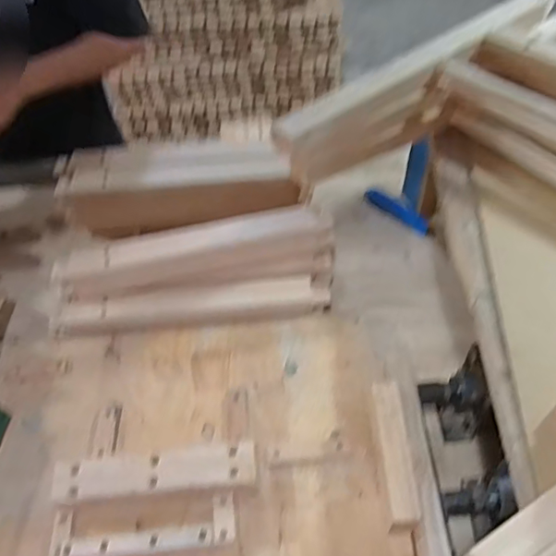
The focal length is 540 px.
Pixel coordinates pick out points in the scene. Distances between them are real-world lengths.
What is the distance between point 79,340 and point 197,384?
0.686ft

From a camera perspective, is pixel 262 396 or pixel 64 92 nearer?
pixel 262 396

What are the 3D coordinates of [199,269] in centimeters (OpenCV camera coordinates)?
(-12.1, -0.9, 84.9)

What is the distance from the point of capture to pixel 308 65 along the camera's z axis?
2.14 meters

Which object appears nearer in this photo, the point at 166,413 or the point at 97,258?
the point at 166,413

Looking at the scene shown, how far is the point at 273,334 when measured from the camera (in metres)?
0.83

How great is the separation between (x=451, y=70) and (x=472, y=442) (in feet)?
1.72

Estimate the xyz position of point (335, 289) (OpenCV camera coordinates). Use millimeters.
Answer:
(97, 23, 908)

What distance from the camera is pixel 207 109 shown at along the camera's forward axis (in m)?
2.28

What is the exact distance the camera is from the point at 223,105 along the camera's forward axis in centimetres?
226.0

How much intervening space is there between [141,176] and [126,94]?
4.659 ft

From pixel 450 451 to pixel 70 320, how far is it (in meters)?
0.60

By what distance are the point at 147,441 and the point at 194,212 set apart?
1.410ft

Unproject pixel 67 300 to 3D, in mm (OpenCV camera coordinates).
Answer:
(-325, 40, 848)

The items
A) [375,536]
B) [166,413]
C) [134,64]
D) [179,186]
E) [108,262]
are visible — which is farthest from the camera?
[134,64]

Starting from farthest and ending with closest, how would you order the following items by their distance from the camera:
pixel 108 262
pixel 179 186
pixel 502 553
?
pixel 179 186 → pixel 108 262 → pixel 502 553

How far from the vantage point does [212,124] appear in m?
2.30

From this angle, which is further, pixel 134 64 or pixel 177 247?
pixel 134 64

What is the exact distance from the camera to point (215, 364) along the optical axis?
2.617ft

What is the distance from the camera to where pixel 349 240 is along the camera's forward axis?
0.99 m

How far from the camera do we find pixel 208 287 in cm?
85.0

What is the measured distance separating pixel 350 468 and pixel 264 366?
0.20 metres

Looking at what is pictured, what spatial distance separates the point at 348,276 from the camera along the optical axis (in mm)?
931
